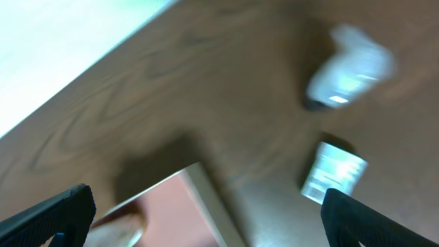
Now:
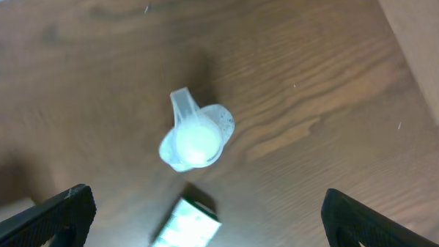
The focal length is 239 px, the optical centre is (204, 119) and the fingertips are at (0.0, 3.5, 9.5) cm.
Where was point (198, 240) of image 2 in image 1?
[347, 177]
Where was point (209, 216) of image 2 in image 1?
[354, 155]
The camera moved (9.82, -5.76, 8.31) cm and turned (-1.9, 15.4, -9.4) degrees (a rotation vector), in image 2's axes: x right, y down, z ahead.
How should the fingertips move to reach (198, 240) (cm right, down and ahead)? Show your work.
Same point in image 1: (347, 177)
Lens distortion: small
Without the rotation = (347, 177) rotated by (1.9, -15.4, 9.4) degrees = (261, 178)
Parallax in x = 261 - 198 = 63 px
Pixels from centre = 261 - 204 = 57 px
Depth = (focal length × move right - pixels from centre × move ahead) / parallax = (239 × 9.82 - 57 × 8.31) / 63 = (2346.98 - 473.67) / 63 = 1873.31 / 63 = 29.7 cm
Right of the camera = (x - centre x) × depth / focal length = (198 - 204) × 29.7 / 239 = -0.7 cm
Down from the camera = (y - centre y) × depth / focal length = (240 - 119) × 29.7 / 239 = 15.0 cm
From the fingertips = (right, down, depth) - fingertips = (-0.7, 15.0, 29.7) - (0.0, 3.5, 9.5) = (-0.7, 11.5, 20.2) cm
Between the fingers? no
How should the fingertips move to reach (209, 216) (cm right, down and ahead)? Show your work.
Same point in image 1: (354, 155)
Lens distortion: small
Without the rotation = (354, 155) rotated by (1.9, -15.4, 9.4) degrees = (269, 160)
Parallax in x = 269 - 209 = 60 px
Pixels from centre = 269 - 204 = 65 px
Depth = (focal length × move right - pixels from centre × move ahead) / parallax = (239 × 9.82 - 65 × 8.31) / 60 = (2346.98 - 540.15) / 60 = 1806.83 / 60 = 30.1 cm
Right of the camera = (x - centre x) × depth / focal length = (209 - 204) × 30.1 / 239 = 0.6 cm
Down from the camera = (y - centre y) × depth / focal length = (216 - 119) × 30.1 / 239 = 12.2 cm
From the fingertips = (right, down, depth) - fingertips = (0.6, 12.2, 30.1) - (0.0, 3.5, 9.5) = (0.6, 8.7, 20.6) cm
Between the fingers? no
